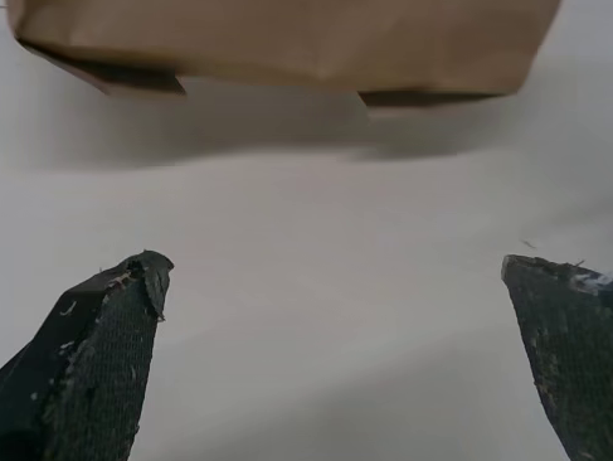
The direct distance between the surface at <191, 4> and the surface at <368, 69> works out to 3.0 in.
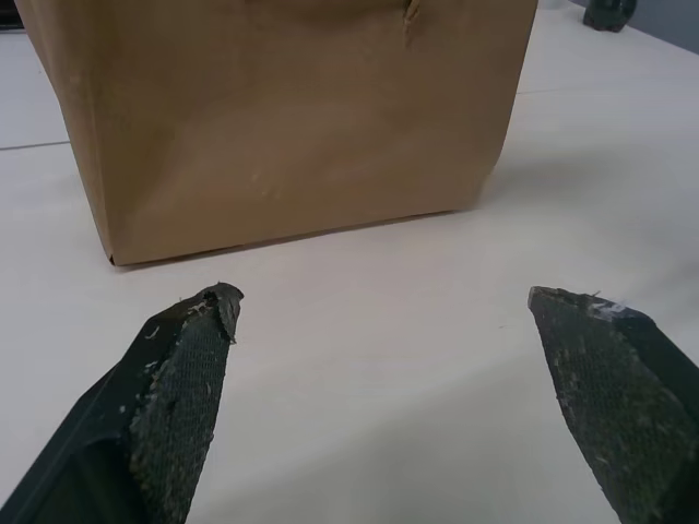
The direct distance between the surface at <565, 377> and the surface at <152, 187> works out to 6.7 in.
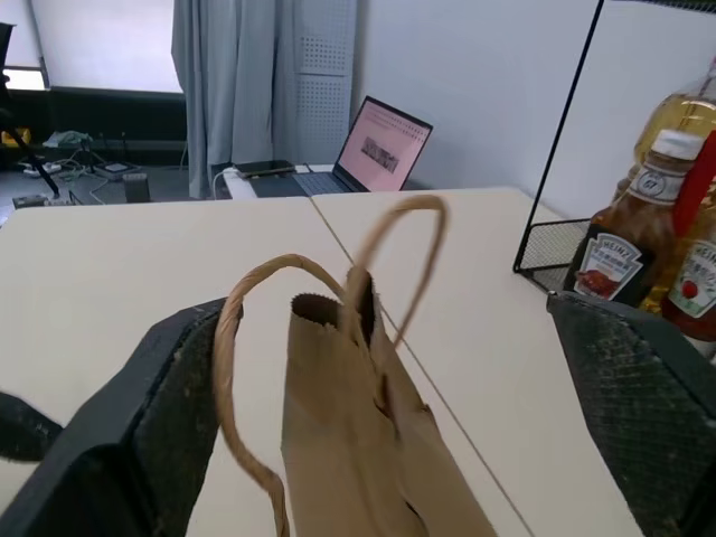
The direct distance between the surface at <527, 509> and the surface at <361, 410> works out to 9.0 in.
